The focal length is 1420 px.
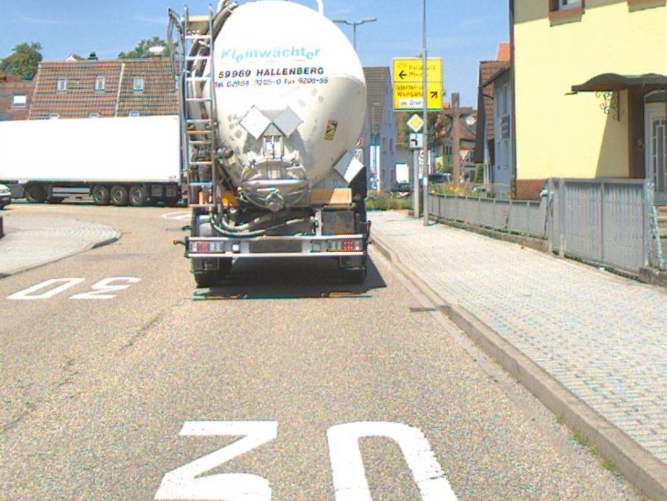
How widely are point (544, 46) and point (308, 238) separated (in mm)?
16837

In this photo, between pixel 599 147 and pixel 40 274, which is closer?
pixel 40 274

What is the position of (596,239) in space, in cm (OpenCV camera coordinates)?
(398, -15, 2152)

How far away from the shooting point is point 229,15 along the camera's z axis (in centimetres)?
1805

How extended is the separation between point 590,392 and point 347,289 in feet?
34.7

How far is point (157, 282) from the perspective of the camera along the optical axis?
71.4 feet

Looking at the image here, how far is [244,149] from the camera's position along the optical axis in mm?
17905

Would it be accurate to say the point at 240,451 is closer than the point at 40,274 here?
Yes

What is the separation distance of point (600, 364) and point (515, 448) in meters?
2.73

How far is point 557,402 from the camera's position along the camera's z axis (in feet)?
31.3

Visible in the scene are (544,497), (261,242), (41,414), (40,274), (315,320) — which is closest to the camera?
(544,497)

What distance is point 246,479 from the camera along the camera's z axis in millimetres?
7356

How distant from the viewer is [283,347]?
13.1 m

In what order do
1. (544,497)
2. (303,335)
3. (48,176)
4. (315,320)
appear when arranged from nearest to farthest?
(544,497) < (303,335) < (315,320) < (48,176)

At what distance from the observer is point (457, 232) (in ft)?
106

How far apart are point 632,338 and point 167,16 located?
26.6ft

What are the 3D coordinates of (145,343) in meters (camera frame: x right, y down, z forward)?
(-1.80, 0.84, 13.53)

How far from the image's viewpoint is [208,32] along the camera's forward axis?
58.9ft

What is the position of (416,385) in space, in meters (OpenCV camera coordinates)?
(0.62, 0.95, 10.58)

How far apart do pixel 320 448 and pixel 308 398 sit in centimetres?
191

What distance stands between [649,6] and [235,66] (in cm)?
1451

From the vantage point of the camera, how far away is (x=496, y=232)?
29901 mm

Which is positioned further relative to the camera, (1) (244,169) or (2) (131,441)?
(1) (244,169)
